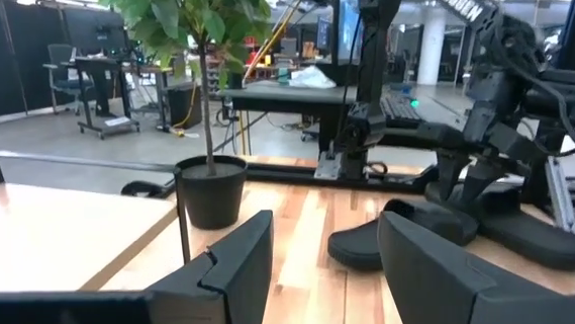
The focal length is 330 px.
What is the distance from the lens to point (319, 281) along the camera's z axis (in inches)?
16.64

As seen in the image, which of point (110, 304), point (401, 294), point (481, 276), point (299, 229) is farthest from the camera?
point (299, 229)

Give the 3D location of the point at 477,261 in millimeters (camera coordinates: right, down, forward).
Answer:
(41, 22, 69)

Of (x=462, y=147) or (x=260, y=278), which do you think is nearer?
(x=260, y=278)

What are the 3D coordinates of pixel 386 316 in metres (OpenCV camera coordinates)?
(0.113, 0.176, 0.366)

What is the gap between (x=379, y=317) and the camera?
36.4 cm

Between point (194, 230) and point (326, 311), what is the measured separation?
26.8 cm

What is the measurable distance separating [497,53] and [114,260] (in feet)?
1.711

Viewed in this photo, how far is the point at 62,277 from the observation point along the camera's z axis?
0.241 m

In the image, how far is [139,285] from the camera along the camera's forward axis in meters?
0.415

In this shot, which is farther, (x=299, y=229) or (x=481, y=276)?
(x=299, y=229)

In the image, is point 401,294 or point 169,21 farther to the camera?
point 169,21

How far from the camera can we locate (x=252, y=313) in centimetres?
7.7

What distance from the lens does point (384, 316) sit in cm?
36.6

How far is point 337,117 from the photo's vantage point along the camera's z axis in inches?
40.71

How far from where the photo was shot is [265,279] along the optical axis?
0.295ft

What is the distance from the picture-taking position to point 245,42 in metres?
0.483

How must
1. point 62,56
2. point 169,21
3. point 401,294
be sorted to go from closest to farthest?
point 401,294 < point 169,21 < point 62,56

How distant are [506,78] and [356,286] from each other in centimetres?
35.6

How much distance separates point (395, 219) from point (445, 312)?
0.033 metres

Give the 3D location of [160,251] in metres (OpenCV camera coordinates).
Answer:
(-0.186, 0.131, 0.482)

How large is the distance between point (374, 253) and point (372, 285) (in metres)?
0.041

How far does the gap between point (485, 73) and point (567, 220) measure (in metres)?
0.305
